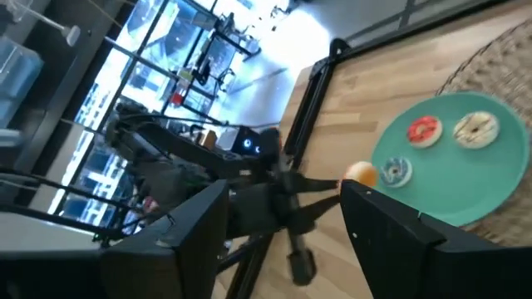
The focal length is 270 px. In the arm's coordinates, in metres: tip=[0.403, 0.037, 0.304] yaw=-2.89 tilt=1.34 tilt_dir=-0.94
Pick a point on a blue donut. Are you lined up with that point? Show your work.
Blue donut: pixel (391, 171)
Where the gripper would land, going straight down: right of the image
Error right in the image ~ -0.096 m
Error up in the image ~ 0.200 m
Image right, in the arm's axes = (cos(yaw), sin(yaw)) = (cos(-2.89), sin(-2.89)) = (-0.969, -0.249)
Image up, in the arm's axes = (-sin(yaw), cos(yaw)) = (0.249, -0.969)
Move = error right * image right + error up * image up = -0.096 * (-0.969, -0.249) + 0.200 * (0.249, -0.969) = (0.143, -0.170) m
New position = tip + move = (0.403, 0.037) + (0.143, -0.170) = (0.546, -0.133) m
Length of the move = sqrt(0.143**2 + (-0.170)**2) = 0.222 m
Lined up (within 0.02 m)? 0.222 >= 0.02, so no
